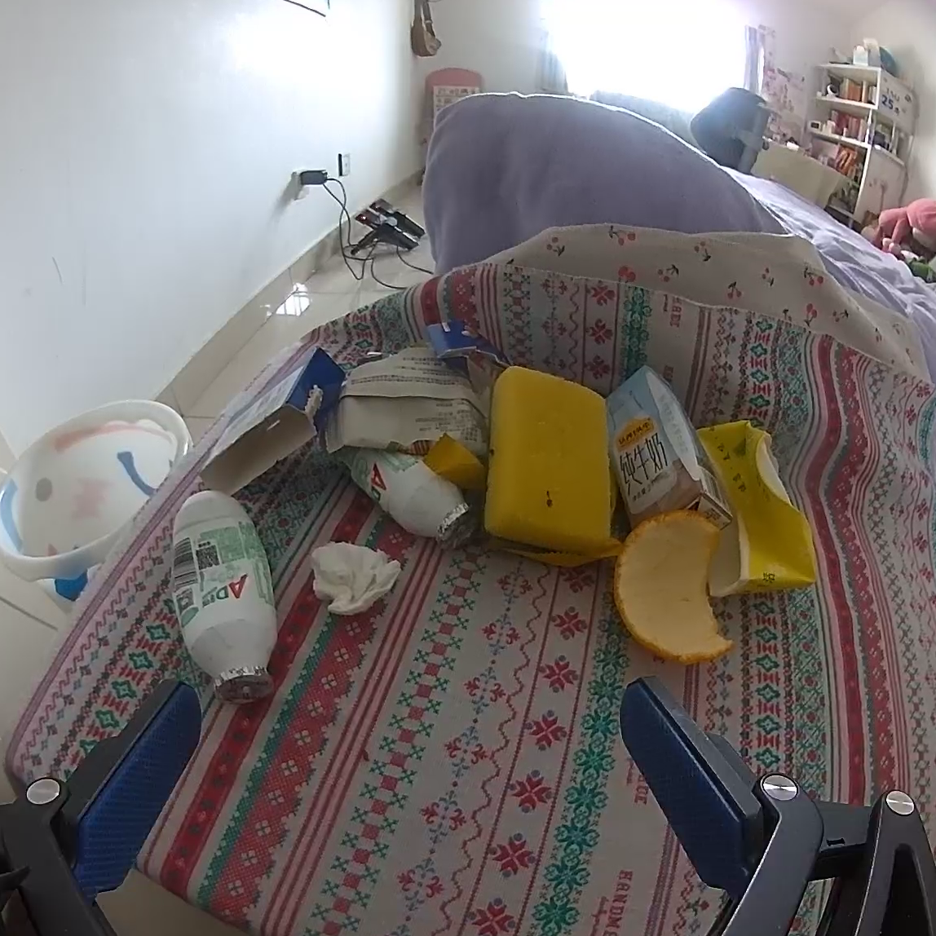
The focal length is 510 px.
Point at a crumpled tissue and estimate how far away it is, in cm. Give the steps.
Position in the image: (354, 578)
Endpoints: (312, 577), (396, 581)
Apparent size = √((396 − 312)² + (581 − 577)²) = 84 px
Physical size ≈ 4.5 cm
Distance from the camera = focal length × physical size ÷ apparent size = 510 × 4.5 ÷ 84 = 27.3 cm
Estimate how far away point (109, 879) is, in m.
0.063
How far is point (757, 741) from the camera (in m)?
0.206
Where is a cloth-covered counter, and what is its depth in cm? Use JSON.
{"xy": [492, 782], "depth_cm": 20.7}
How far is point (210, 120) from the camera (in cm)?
69.8
